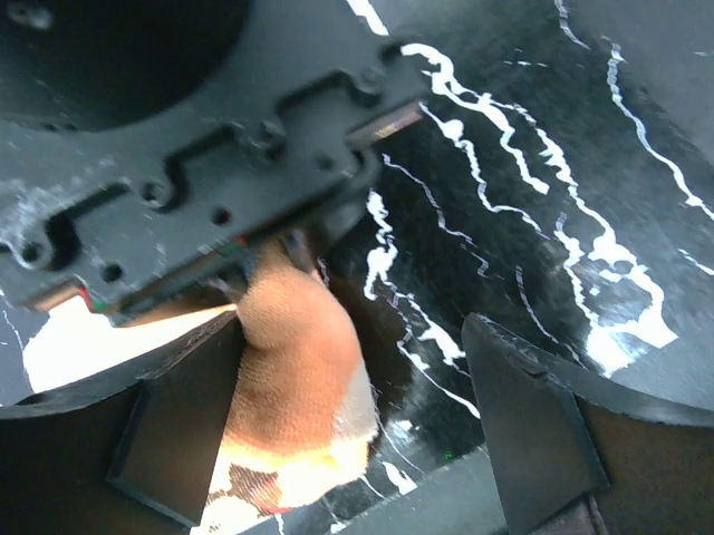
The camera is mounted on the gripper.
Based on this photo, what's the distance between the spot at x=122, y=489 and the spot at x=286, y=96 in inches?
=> 2.9 inches
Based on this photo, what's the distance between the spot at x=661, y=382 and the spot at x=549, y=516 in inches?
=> 3.2 inches
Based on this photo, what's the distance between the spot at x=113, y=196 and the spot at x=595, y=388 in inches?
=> 3.7 inches
